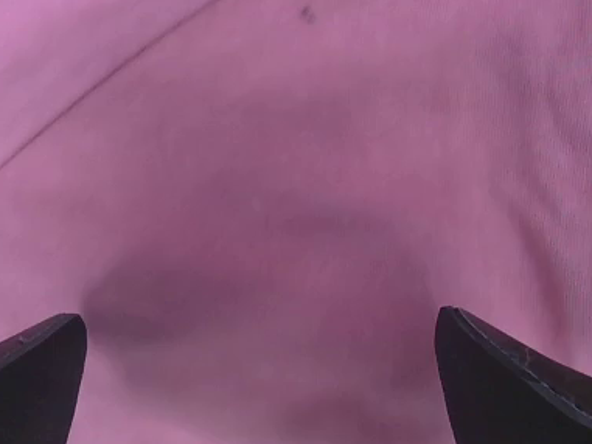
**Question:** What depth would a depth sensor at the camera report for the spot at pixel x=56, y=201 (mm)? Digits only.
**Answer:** 166

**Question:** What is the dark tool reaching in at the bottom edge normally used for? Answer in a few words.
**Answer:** Grasping and picking things up

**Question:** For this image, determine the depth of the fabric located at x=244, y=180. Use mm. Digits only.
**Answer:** 167

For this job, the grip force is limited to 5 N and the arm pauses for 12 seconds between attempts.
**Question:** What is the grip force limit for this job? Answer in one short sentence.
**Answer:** The grip force limit is 5 N.

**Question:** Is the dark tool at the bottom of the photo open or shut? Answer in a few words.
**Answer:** Open, with a wide gap

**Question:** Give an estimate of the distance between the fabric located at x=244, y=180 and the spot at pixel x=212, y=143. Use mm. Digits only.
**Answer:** 13

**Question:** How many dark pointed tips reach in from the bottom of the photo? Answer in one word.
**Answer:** Two

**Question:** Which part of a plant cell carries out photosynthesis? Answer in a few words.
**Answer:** The chloroplast

